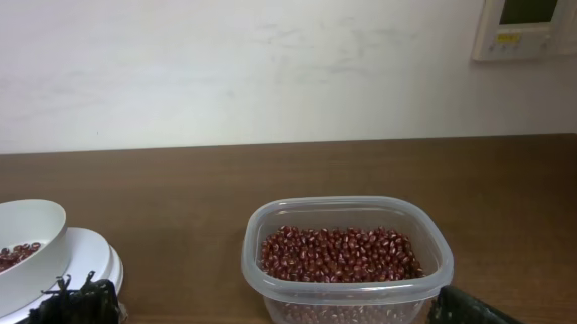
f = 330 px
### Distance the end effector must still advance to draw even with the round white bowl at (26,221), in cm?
20

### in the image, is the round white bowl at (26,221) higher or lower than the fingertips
Higher

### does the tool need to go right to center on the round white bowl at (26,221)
No

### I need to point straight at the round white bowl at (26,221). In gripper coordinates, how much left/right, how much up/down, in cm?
left by 25, down by 10

